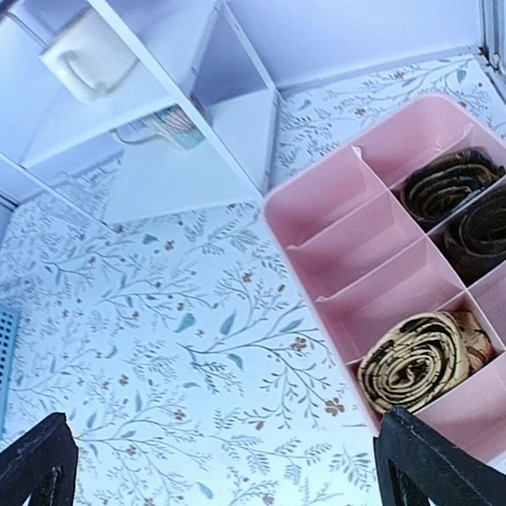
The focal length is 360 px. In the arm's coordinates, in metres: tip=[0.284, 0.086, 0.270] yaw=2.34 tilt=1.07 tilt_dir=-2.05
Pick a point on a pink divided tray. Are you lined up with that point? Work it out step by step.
Pink divided tray: pixel (383, 287)
Going straight down, the gripper lands at: (367, 429)
Offset right in the picture ≈ 0.038 m
Offset up in the picture ≈ 0.127 m
Picture right, in the arm's axes = (cos(yaw), sin(yaw)) = (cos(2.34), sin(2.34)) = (-0.696, 0.718)
Picture up, in the arm's axes = (-sin(yaw), cos(yaw)) = (-0.718, -0.696)
Move = offset right × picture right + offset up × picture up = 0.038 × (-0.696, 0.718) + 0.127 × (-0.718, -0.696) = (-0.118, -0.061) m
New position = tip + move = (0.284, 0.086) + (-0.118, -0.061) = (0.166, 0.025) m
Distance to move = √((-0.118)² + (-0.061)²) = 0.133 m
Lined up (within 0.02 m)? 0.133 ≥ 0.02, so no
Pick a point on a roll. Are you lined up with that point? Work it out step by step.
Roll: pixel (432, 350)
Going straight down, the gripper lands at: (367, 429)
Offset right in the picture ≈ 0.068 m
Offset up in the picture ≈ 0.048 m
Picture right, in the arm's axes = (cos(yaw), sin(yaw)) = (cos(2.34), sin(2.34)) = (-0.696, 0.718)
Picture up, in the arm's axes = (-sin(yaw), cos(yaw)) = (-0.718, -0.696)
Move = offset right × picture right + offset up × picture up = 0.068 × (-0.696, 0.718) + 0.048 × (-0.718, -0.696) = (-0.082, 0.015) m
New position = tip + move = (0.284, 0.086) + (-0.082, 0.015) = (0.202, 0.101) m
Distance to move = √((-0.082)² + 0.015²) = 0.083 m
Lined up (within 0.02 m)? 0.083 ≥ 0.02, so no
